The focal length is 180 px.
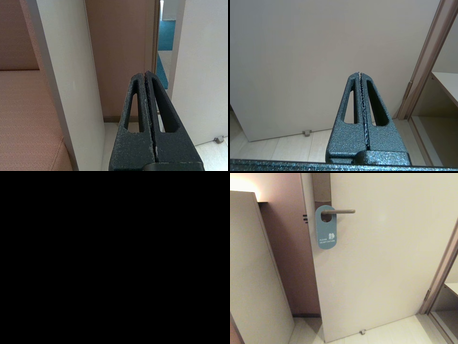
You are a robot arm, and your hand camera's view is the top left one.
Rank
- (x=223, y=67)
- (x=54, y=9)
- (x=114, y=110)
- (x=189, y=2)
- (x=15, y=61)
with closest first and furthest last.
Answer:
1. (x=54, y=9)
2. (x=189, y=2)
3. (x=223, y=67)
4. (x=15, y=61)
5. (x=114, y=110)

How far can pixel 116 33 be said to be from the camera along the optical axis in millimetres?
803

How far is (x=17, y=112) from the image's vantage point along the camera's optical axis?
0.545m

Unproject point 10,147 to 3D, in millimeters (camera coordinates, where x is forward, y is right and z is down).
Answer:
(453, -253, 152)

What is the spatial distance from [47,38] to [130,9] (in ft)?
1.615

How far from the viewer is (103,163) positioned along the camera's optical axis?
879mm

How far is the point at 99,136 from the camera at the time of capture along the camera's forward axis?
0.866 meters

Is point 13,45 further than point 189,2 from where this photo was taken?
Yes

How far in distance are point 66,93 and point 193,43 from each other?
41.8 centimetres

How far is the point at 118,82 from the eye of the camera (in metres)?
0.957

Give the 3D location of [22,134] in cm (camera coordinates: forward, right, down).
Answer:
(47.9, -23.9, 12.9)

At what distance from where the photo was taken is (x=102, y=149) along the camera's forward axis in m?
0.899

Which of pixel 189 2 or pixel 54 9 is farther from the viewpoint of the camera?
pixel 189 2

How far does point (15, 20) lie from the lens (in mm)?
682

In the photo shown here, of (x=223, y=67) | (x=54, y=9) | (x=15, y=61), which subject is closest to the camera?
(x=54, y=9)

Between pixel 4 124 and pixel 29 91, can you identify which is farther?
pixel 29 91

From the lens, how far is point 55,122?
51.2 cm

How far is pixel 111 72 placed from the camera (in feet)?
3.009

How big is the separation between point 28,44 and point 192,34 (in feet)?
2.049

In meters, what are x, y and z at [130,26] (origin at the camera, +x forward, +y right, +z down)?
(0.788, 0.073, -0.261)

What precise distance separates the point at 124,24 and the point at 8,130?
58.4cm

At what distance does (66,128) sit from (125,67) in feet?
1.721

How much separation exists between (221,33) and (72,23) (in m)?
0.466
